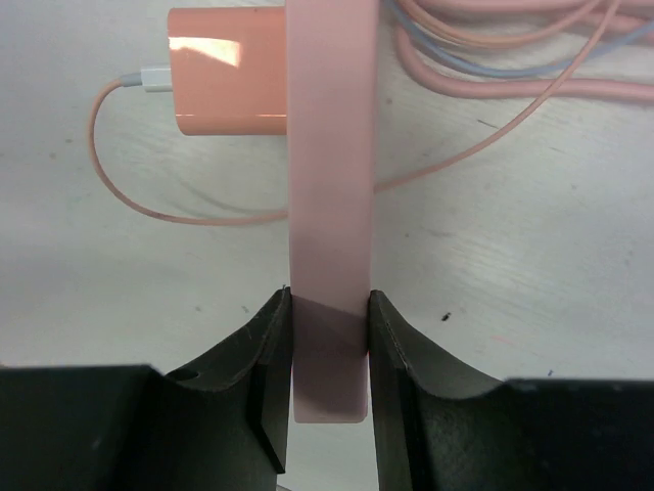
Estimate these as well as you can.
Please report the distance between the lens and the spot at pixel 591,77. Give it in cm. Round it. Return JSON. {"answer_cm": 18}
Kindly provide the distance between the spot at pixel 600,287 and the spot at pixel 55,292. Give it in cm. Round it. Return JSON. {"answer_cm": 34}
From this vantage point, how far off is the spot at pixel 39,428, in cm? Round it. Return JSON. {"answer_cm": 3}
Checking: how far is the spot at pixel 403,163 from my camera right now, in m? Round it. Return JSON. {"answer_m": 0.21}
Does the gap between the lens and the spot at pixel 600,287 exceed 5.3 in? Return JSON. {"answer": true}
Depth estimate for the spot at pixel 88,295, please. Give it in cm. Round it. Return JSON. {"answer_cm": 27}
